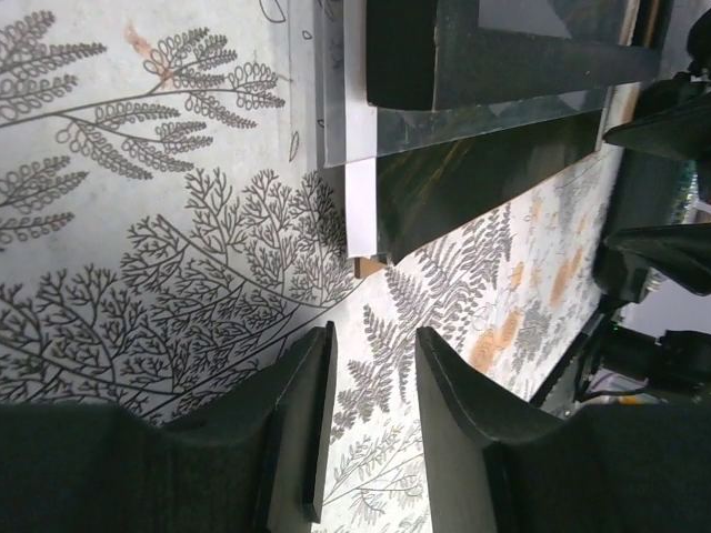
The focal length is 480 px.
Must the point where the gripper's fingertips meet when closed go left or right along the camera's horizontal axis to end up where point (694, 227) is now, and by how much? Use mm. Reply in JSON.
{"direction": "right", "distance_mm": 206}

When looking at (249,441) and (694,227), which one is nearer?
(249,441)

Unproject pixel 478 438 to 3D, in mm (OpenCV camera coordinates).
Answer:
(16, 22, 61)

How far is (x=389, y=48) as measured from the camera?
0.111 meters

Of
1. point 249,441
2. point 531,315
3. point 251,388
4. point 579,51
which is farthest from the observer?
point 531,315

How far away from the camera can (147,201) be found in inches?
3.81

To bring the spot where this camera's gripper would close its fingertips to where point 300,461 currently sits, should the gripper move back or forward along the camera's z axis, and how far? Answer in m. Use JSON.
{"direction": "back", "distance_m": 0.050}

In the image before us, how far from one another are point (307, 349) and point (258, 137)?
52 millimetres

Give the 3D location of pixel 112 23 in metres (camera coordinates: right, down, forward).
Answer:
(-0.041, -0.041, 0.083)

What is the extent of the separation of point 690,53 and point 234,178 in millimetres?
477

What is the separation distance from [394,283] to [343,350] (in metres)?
0.033

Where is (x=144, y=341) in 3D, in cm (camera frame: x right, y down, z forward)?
(-4.5, 1.6, 10.5)

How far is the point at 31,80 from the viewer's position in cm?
7.7

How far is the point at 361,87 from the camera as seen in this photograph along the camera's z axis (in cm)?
12.1

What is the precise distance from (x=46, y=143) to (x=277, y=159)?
0.050 metres

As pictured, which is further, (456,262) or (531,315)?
(531,315)

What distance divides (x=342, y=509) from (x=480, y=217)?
0.143m

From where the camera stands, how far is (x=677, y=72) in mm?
429

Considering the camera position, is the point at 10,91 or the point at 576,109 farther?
the point at 576,109

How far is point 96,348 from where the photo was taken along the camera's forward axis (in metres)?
0.097

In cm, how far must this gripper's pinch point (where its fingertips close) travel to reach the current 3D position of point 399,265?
3.8

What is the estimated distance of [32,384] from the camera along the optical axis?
0.294 ft

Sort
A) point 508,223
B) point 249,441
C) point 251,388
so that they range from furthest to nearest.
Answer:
1. point 508,223
2. point 251,388
3. point 249,441

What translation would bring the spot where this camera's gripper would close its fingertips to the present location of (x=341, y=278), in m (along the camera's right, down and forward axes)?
(-0.010, -0.017, 0.004)

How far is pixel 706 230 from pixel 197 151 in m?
0.306

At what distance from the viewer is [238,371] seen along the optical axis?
0.129 meters

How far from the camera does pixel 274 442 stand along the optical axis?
0.076 m
